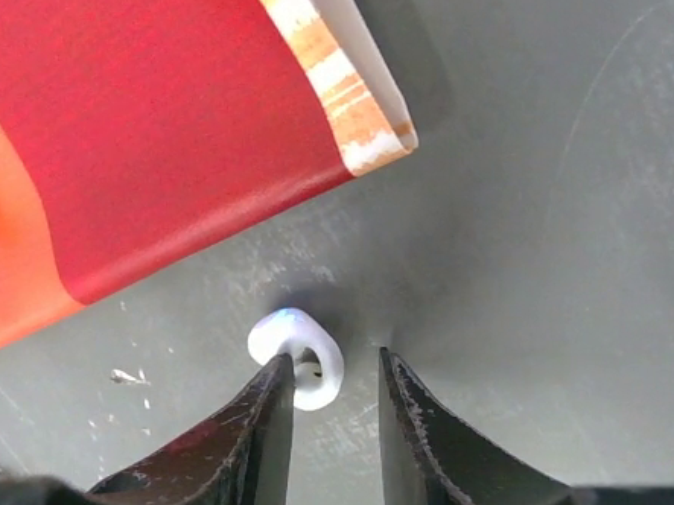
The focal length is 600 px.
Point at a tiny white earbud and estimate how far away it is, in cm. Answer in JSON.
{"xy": [288, 332], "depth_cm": 15.1}
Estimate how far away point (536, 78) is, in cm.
11.7
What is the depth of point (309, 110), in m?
0.122
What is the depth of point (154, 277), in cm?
16.8
